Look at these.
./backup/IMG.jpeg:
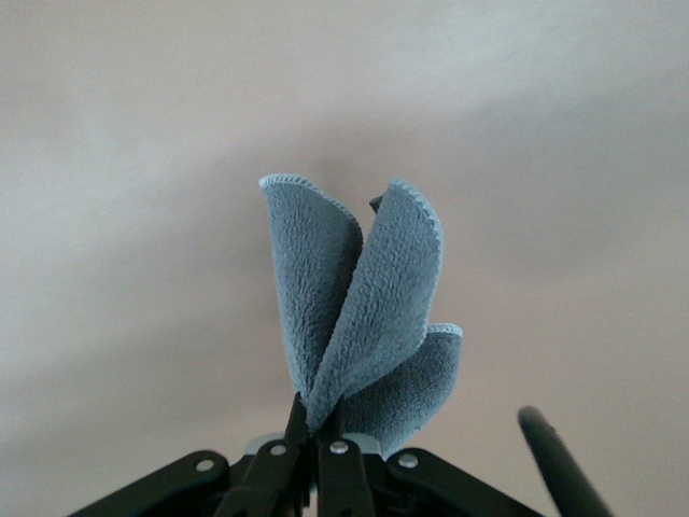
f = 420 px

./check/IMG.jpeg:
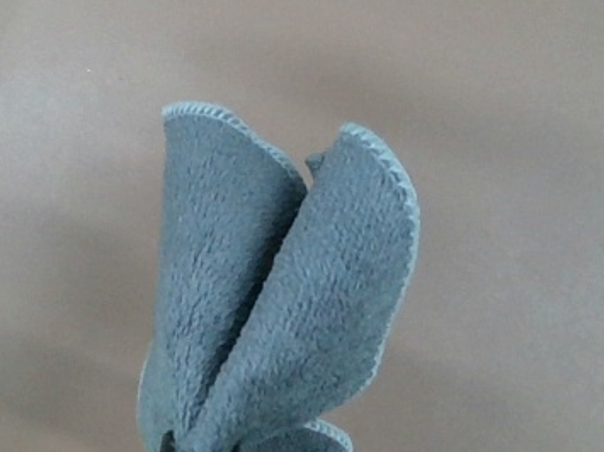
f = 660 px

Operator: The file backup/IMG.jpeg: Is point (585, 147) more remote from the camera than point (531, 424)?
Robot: No
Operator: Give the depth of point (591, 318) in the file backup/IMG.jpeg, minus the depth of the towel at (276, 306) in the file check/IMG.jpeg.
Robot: 10.2 inches
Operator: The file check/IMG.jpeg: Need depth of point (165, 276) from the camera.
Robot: Approx. 6.5 inches
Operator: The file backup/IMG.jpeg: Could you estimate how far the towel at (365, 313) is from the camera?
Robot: Approx. 6.1 inches
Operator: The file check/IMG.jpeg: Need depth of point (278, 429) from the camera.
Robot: Approx. 5.9 inches
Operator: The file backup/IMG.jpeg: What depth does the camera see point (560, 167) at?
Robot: Approx. 14.2 inches
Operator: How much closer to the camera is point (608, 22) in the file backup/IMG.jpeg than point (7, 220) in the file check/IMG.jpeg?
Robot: 7.9 inches
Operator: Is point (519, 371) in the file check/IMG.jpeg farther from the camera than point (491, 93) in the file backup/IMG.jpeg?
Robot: Yes
